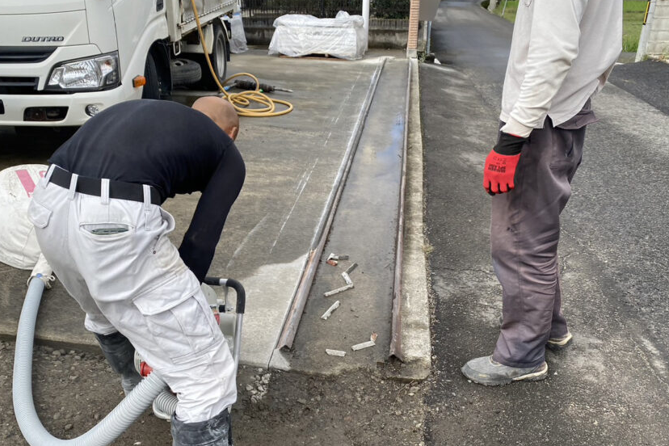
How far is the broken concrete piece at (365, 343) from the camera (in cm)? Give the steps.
Edges: (352, 350), (377, 335)
True span ≈ 15.9 cm
Span in the image = √((377 - 352)² + (350 - 335)²) = 29 px
Focal length ≈ 600 px
Distance from the camera = focal length · true span / span in the image = 600 · 15.9 / 29 = 329.0 cm
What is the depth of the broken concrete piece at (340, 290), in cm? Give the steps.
Edges: (324, 295), (352, 285)
True span ≈ 19.1 cm
Span in the image = √((352 - 324)² + (295 - 285)²) = 30 px
Distance from the camera = focal length · true span / span in the image = 600 · 19.1 / 30 = 382.0 cm
